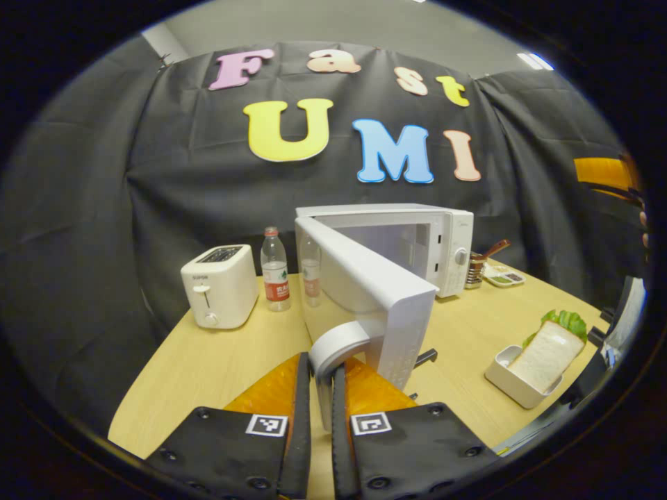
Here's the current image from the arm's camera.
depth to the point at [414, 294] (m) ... 0.116
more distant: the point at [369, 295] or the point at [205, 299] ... point at [205, 299]
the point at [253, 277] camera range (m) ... 0.617
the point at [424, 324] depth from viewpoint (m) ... 0.126
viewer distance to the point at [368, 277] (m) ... 0.140
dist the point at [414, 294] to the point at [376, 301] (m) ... 0.022
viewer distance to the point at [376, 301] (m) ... 0.123
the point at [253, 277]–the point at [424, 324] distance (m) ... 0.572
